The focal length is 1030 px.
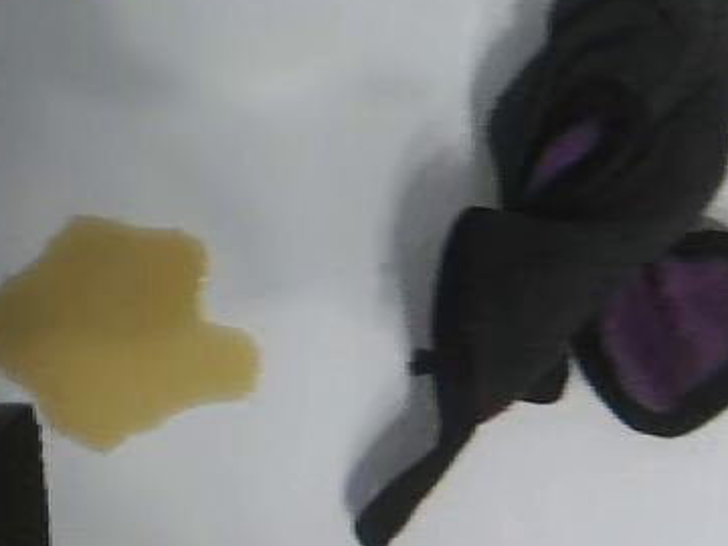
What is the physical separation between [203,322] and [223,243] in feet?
0.07

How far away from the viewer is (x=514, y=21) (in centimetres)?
25.2

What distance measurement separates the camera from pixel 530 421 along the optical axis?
26.4 cm

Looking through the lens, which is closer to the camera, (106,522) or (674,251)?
(674,251)

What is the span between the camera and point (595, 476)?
263 mm

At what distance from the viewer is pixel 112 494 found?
28.7 centimetres

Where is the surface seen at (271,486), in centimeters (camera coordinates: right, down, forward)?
(-2.4, 5.6, 27.9)

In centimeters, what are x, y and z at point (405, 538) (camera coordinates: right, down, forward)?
(1.1, 6.9, 27.4)

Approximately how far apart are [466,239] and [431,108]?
45mm

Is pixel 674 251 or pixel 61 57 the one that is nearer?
pixel 674 251

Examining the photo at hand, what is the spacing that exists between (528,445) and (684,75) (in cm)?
10.2

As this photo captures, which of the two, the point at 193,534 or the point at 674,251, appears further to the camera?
the point at 193,534

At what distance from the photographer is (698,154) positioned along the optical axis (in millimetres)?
222

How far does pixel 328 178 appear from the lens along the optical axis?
10.46 inches

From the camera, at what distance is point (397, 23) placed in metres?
0.26

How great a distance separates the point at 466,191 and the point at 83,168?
0.10 meters

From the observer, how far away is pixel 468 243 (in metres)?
0.23

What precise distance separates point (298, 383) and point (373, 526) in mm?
41

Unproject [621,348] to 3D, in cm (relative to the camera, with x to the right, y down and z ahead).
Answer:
(5.8, 1.7, 23.2)

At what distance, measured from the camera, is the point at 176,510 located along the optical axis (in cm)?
28.4

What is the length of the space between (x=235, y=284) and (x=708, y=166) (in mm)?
123
